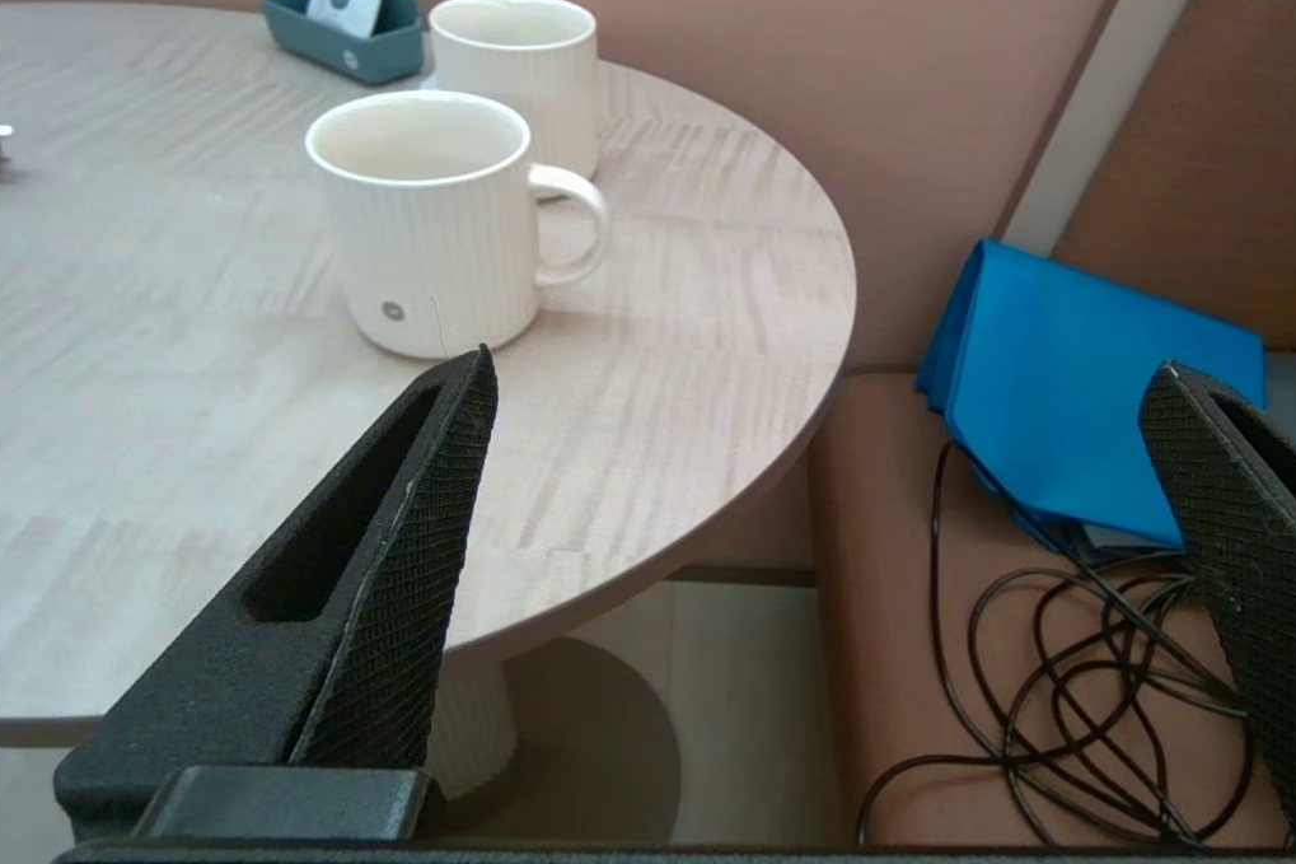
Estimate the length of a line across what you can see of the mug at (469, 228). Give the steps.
True size ≈ 12.0 cm
Endpoints: (433, 91), (501, 344)
Size in pixels = √((501 - 433)² + (344 - 91)²) = 262 px
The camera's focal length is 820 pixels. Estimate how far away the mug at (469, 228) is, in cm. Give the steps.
Depth = focal length × true size / size in pixels = 820 × 12.0 / 262 = 37.6 cm
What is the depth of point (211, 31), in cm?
64.9
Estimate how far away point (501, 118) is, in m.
0.370
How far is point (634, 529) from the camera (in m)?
0.320
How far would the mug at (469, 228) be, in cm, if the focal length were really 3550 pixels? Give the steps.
Depth = focal length × true size / size in pixels = 3550 × 12.0 / 262 = 162.6 cm
